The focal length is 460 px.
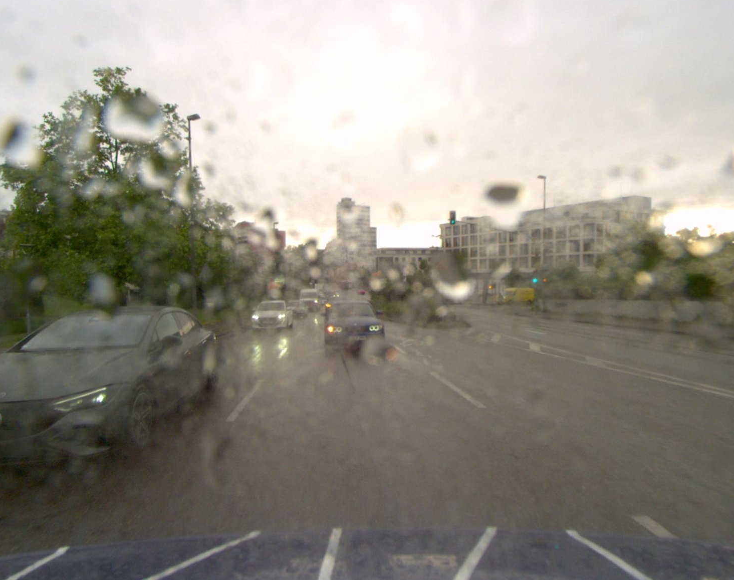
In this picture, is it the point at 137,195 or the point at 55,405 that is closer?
the point at 55,405

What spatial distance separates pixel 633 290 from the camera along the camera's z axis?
24.4 metres

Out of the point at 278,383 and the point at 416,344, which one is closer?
the point at 278,383

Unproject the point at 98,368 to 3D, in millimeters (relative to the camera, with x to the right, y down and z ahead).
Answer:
(-2896, 841, 4688)

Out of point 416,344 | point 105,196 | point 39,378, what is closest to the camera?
point 39,378

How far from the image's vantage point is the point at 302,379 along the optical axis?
917cm

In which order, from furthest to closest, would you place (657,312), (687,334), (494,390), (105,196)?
(105,196)
(657,312)
(687,334)
(494,390)

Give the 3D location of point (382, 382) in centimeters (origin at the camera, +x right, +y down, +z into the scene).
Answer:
(25, 178, 873)

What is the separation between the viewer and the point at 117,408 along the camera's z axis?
4.19m

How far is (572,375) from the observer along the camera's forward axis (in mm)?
9271

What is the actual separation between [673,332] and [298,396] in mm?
16537

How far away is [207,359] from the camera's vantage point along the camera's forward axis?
7.30 m

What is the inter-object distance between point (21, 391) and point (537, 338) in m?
15.7

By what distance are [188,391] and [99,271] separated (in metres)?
18.2

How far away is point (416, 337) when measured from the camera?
17452mm

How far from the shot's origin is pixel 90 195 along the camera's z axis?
82.5ft

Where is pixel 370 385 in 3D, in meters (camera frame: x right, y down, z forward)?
(0.01, 1.79, 8.50)

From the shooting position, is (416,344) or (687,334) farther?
(687,334)

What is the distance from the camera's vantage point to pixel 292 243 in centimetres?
7179

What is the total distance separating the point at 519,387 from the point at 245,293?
3133 cm

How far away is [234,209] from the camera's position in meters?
27.5

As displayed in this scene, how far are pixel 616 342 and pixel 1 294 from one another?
1451 inches

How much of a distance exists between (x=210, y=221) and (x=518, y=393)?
23.1 meters
